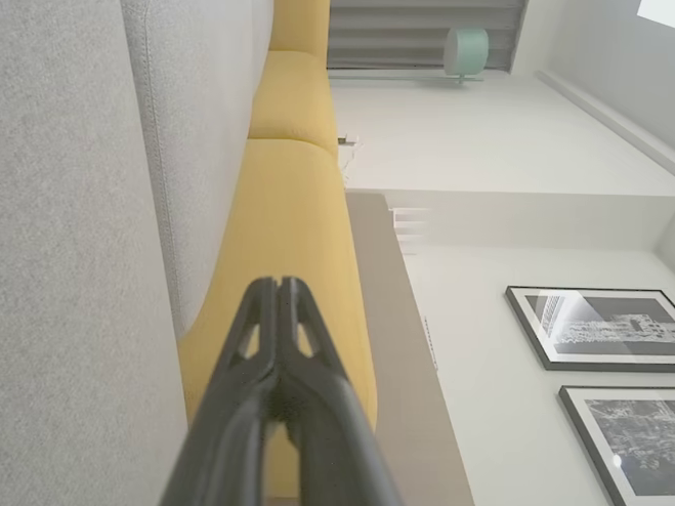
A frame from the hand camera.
Out of the framed prints at 615,328 and point 166,207, closest to the camera is point 166,207.
Point 394,424 appears at a camera distance of 1.18 m.
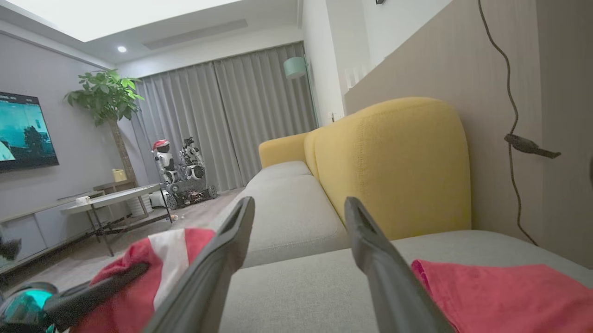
Out of the room stand grey curtains at 222,120 and the plant at 104,93, closest to the camera is the plant.
The teal lamp at 295,66 appears at a camera distance of 3.16 m.
